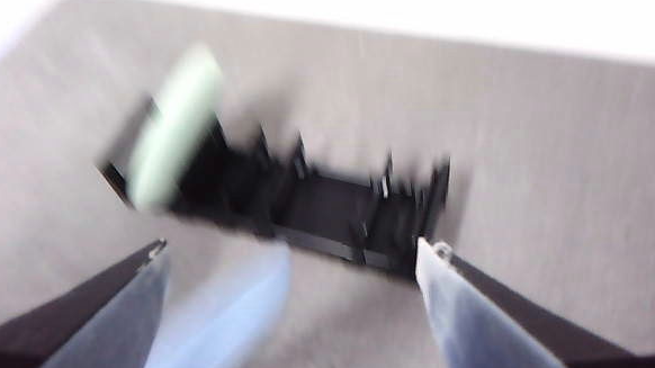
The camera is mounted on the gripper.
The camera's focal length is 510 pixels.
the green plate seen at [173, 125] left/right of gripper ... left
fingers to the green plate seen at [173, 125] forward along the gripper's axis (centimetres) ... 41
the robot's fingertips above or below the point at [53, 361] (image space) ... above
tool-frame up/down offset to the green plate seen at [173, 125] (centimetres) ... down 10
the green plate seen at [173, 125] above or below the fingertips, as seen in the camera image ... above
